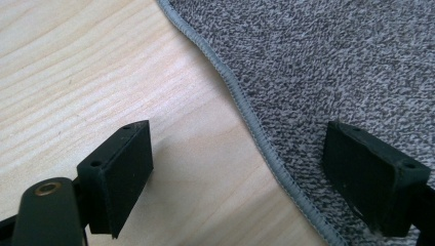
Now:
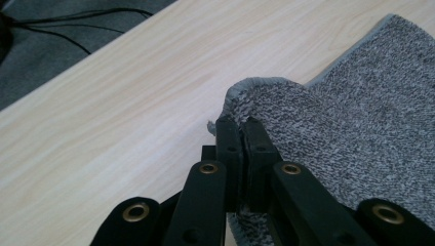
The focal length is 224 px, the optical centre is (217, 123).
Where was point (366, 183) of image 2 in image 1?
out of view
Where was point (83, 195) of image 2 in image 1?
out of view
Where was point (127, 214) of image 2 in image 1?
on the gripper
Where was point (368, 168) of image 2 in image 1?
out of view
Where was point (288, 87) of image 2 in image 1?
out of view
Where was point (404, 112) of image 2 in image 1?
out of view
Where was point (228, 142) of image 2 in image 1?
on the gripper
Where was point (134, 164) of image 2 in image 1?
out of view
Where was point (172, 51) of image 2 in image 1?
out of view
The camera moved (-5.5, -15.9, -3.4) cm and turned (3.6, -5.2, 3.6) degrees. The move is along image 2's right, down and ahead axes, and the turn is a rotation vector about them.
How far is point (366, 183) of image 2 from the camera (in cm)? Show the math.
Same point in image 1: out of view, so can't triangulate
Depth by eye ≈ 17.7 cm
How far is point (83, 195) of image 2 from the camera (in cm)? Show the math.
Same point in image 1: out of view, so can't triangulate
Depth by eye ≈ 20.3 cm
